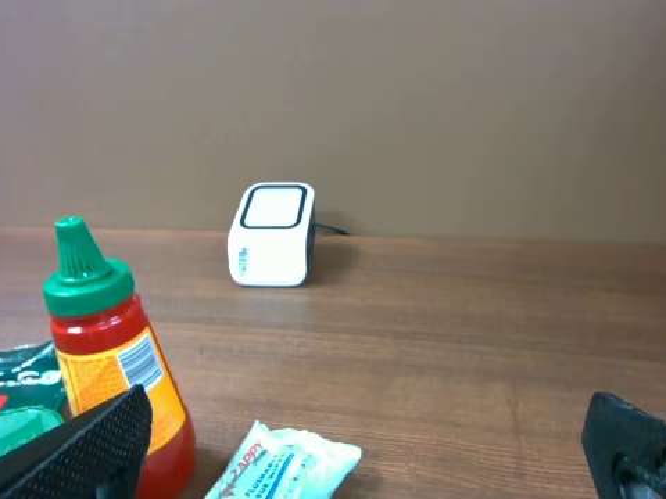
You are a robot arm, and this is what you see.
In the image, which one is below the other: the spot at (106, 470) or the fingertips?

The spot at (106, 470)

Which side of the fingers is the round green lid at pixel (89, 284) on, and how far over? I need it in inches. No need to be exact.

Left 5 in

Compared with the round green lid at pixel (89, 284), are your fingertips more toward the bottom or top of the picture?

Bottom

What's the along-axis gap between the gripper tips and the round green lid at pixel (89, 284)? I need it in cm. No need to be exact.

Around 12 cm

